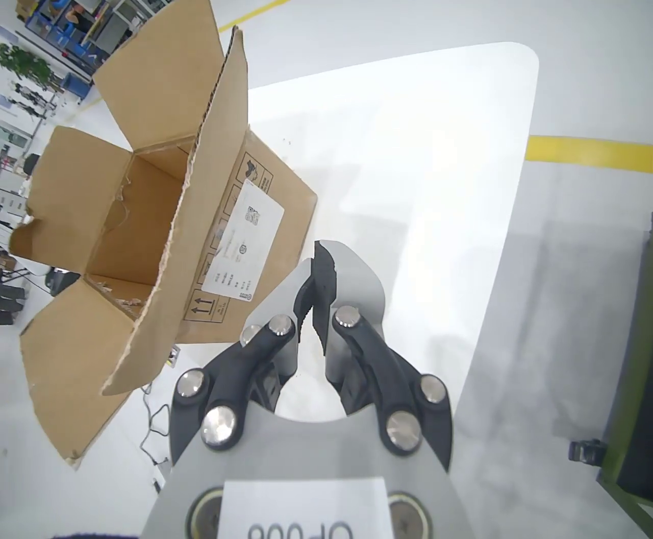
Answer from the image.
Work out how far pixel (133, 289) is from the camera's viewpoint. Answer in a sentence. By my estimate, pixel (133, 289) is 41.1 centimeters from the camera.
Which object has the greater depth, pixel (283, 21) or pixel (107, 22)? Answer in a sentence. For pixel (283, 21) versus pixel (107, 22), the deeper object is pixel (107, 22).
Checking: how far is pixel (323, 113) from my camera right now? Answer in a sentence. Measured from the camera, pixel (323, 113) is 42.7 centimeters away.
Tell me by how much pixel (451, 280) is farther from the camera than pixel (393, 384). Answer in a sentence. The depth gap between pixel (393, 384) and the farther pixel (451, 280) is 19.9 centimeters.
What's the depth of pixel (372, 96) in this frame? Answer in a sentence. Along the camera's viewing axis, pixel (372, 96) is 38.4 centimeters out.
Quick check: how far is pixel (323, 113) from pixel (372, 96)? Tell me briefly. Straight-line distance, pixel (323, 113) to pixel (372, 96): 9.0 centimeters.
